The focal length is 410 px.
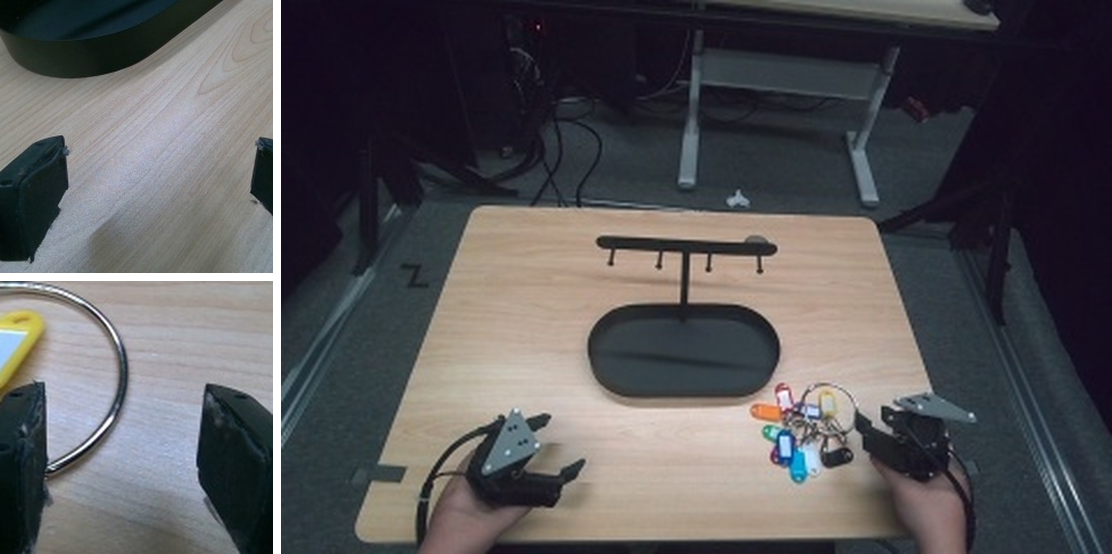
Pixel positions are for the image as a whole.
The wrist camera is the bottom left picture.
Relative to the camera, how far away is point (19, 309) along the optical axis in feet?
0.518

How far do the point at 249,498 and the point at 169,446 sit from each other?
59 millimetres

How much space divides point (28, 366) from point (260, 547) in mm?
102

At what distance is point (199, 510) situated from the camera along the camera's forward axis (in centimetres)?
12.8

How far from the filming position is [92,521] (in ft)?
0.405

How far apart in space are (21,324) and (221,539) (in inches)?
4.00

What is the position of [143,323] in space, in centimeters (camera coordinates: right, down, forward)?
(0.2, -3.7, 15.9)

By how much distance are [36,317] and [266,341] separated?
88 mm

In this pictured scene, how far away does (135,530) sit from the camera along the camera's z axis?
123 millimetres

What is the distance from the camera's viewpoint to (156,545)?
0.122 metres

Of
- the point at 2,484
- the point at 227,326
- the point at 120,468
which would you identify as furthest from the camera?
the point at 227,326

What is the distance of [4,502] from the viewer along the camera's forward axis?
0.233ft

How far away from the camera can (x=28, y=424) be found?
8.1cm

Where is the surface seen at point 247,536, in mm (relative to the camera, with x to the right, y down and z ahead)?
(20, 22, 79)

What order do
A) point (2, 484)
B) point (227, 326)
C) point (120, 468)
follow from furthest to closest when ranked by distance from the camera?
point (227, 326)
point (120, 468)
point (2, 484)

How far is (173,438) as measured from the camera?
0.138m

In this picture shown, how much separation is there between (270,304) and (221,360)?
36 mm

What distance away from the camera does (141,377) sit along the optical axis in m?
0.148

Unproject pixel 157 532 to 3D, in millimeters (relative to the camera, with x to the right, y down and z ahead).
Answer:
(6, 34, 124)

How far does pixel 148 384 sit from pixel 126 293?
0.145 feet

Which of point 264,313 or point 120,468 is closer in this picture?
point 120,468

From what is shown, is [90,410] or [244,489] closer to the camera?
[244,489]

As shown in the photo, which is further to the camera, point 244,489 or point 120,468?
point 120,468
